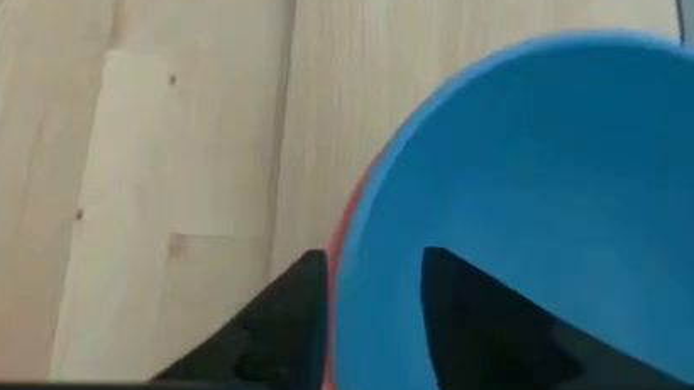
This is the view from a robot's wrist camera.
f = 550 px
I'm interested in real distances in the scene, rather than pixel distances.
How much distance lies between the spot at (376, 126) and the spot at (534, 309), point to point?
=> Measured point to point, the spot at (376, 126) and the spot at (534, 309) are 7.0 inches apart.
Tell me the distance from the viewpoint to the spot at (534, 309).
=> The spot at (534, 309) appears at a camera distance of 3.1 inches.
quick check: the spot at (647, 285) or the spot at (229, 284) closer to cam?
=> The nearer to the camera, of the spot at (647, 285) and the spot at (229, 284), is the spot at (647, 285).
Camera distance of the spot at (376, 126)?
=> From the lens, the spot at (376, 126) is about 9.8 inches away.
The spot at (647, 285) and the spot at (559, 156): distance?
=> The spot at (647, 285) and the spot at (559, 156) sit about 1.7 inches from each other.
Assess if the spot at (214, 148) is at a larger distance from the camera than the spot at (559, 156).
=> Yes
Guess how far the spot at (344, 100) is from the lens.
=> From where the picture was taken, the spot at (344, 100) is about 9.8 inches away.
